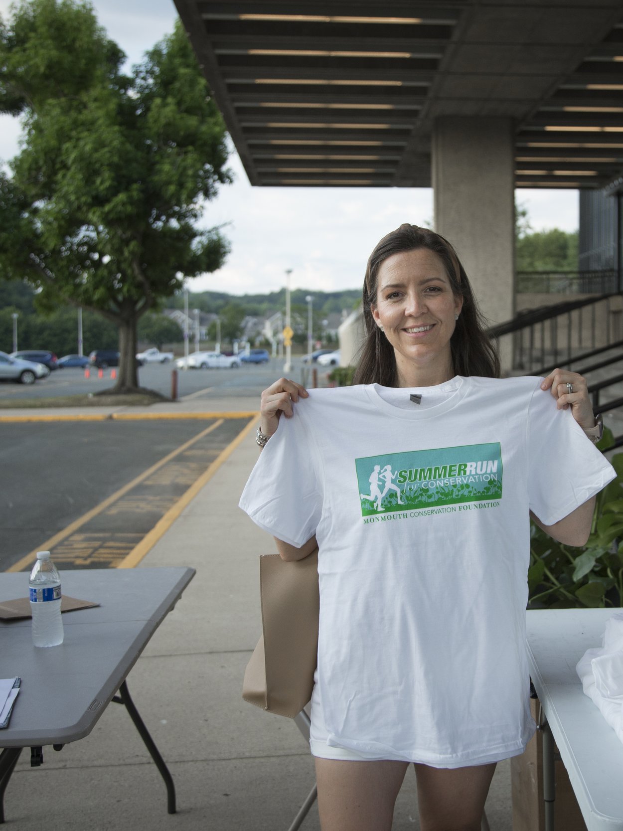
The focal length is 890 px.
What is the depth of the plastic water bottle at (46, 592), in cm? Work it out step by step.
Edges: (42, 551), (48, 647)
True size ≈ 26.1 cm
Size in the image = √((48 - 42)² + (647 - 551)²) = 96 px
Depth = focal length · true size / size in the image = 890 · 26.1 / 96 = 242.0 cm
